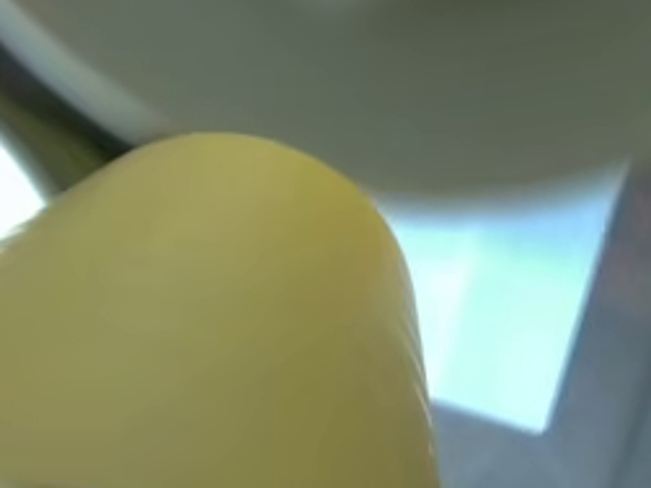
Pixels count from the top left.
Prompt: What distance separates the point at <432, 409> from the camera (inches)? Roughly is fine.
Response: It's roughly 8 in from the lens.

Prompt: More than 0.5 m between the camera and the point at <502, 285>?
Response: No

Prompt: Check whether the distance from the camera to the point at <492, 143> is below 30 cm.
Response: Yes

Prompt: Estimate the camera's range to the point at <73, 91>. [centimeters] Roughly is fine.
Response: It's roughly 23 cm from the lens.

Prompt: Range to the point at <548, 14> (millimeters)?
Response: Maybe 190 mm.

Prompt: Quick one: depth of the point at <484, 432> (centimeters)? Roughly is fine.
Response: That's 21 cm.

